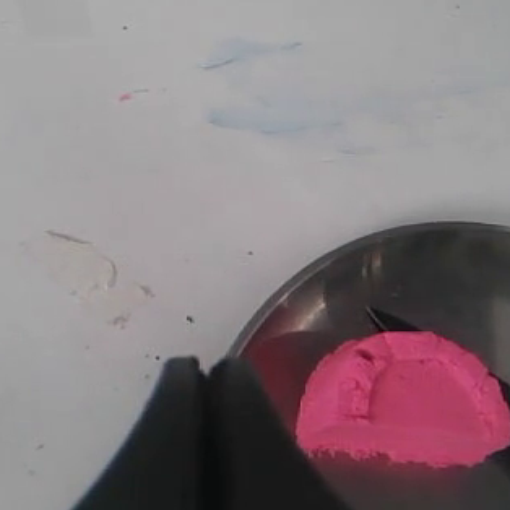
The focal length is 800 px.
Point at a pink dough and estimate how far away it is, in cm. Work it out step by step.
Location: (397, 395)
Edges: (306, 386), (507, 407)
Size in the image = √((507 - 306)² + (407 - 386)²) = 202 px
Actual size ≈ 6.9 cm
Depth = focal length × actual size / size in the image = 800 × 6.9 / 202 = 27.3 cm
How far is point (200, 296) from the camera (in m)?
0.31
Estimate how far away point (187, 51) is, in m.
0.38
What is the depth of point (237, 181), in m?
0.34
